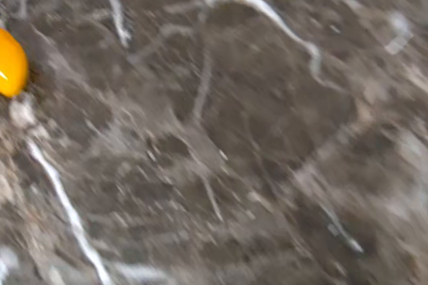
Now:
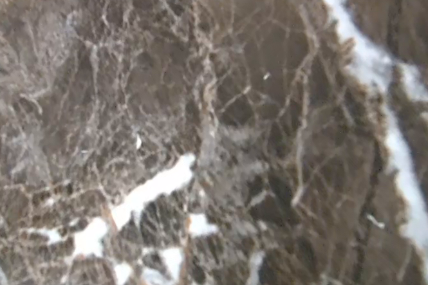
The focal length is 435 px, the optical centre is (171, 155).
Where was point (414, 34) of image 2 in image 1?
out of view
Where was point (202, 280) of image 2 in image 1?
[0, 16]
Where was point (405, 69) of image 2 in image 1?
out of view
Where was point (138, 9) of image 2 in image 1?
out of view
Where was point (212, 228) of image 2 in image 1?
out of view
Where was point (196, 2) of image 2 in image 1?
out of view
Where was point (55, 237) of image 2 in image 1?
out of view
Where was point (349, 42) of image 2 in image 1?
out of view
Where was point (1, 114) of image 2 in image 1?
out of view
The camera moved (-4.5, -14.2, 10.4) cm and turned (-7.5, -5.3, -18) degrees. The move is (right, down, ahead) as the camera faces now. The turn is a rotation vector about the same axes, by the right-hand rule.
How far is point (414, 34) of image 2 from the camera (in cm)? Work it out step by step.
In image 1: out of view, so can't triangulate
Depth ~ 11.0 cm
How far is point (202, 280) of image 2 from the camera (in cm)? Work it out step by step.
In image 1: (0, 16)
Lens distortion: small, but non-square pixels can throw off triangulation
Depth ~ 10.7 cm
